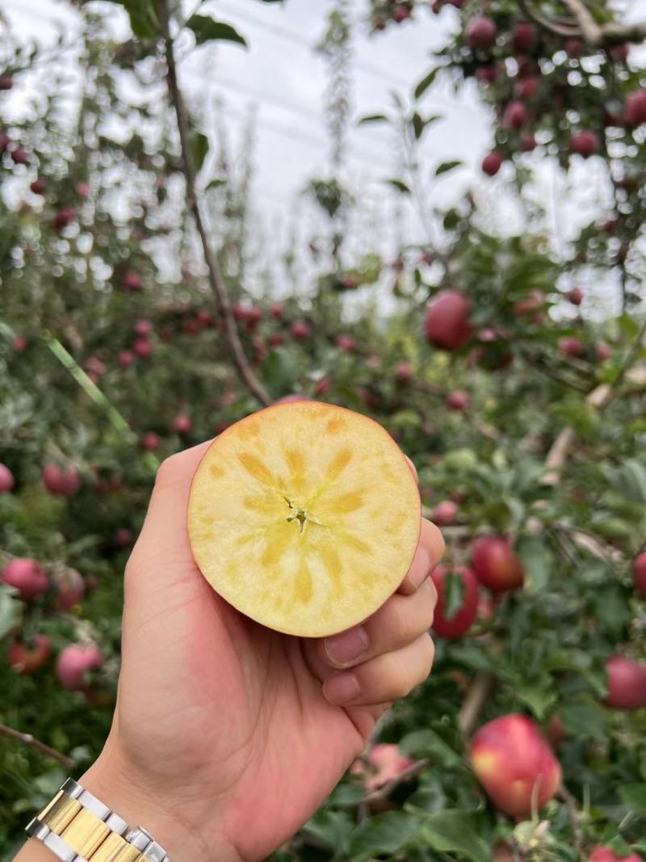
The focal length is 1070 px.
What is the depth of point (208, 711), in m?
0.649
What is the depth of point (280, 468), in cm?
65.1
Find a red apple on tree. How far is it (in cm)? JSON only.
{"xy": [515, 764], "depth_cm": 77.8}
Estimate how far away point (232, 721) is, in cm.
66.1
